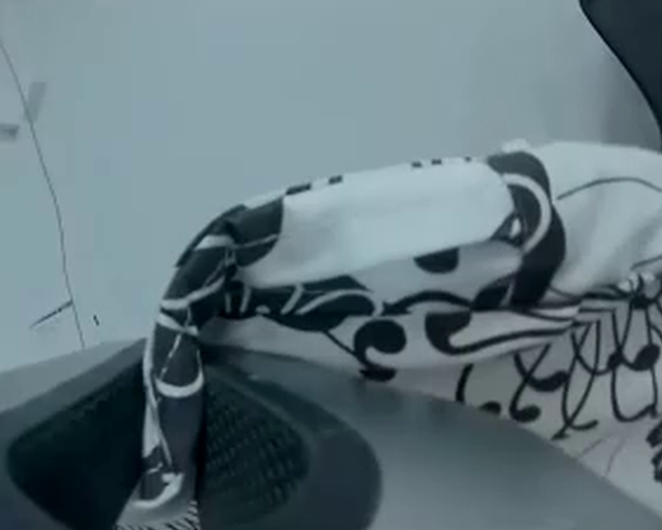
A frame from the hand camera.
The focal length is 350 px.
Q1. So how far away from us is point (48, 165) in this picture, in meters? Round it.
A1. 1.08 meters

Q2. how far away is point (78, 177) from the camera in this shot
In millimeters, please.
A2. 1115 millimeters

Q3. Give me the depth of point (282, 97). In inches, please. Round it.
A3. 44 inches

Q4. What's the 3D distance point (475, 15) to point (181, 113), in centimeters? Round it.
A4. 111 centimeters

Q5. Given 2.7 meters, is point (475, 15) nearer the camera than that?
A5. yep

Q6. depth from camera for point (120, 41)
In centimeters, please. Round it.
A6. 97 centimeters

